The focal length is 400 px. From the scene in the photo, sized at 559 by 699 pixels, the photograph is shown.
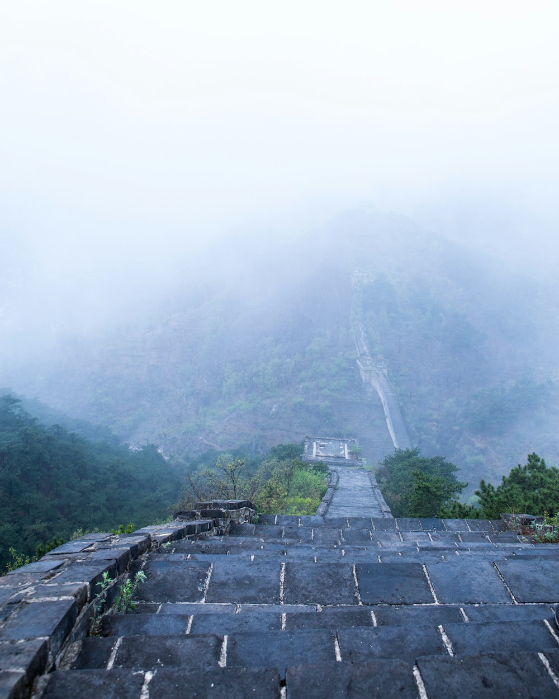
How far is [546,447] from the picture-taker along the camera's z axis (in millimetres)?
56344

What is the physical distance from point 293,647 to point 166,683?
0.74 meters

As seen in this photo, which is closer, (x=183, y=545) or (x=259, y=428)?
(x=183, y=545)

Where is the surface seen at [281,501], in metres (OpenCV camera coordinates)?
(0.08, 5.94, 15.58)

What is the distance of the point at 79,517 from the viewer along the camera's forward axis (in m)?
26.2

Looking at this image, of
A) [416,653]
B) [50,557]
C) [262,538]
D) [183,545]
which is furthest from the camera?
[262,538]

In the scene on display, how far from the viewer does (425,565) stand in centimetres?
356

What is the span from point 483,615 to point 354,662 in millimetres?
1369

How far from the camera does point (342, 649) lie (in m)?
2.19

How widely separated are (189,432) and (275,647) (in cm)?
6841

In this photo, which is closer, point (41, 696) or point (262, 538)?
point (41, 696)

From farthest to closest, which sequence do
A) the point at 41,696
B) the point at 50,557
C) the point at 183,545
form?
the point at 183,545, the point at 50,557, the point at 41,696

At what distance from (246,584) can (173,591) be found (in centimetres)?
62

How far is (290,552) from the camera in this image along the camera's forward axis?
449 centimetres

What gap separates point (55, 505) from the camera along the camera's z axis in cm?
2667

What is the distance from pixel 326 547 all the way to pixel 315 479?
711 inches

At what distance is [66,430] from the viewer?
1531 inches

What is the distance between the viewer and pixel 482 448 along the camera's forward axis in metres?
58.9

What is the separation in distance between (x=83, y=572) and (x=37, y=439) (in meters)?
31.2

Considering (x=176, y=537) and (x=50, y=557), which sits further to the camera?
(x=176, y=537)

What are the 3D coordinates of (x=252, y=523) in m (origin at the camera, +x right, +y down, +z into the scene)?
(-0.57, 3.72, 8.51)

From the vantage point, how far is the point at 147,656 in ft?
7.25

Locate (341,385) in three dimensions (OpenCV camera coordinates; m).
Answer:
(11.14, 6.44, 71.12)
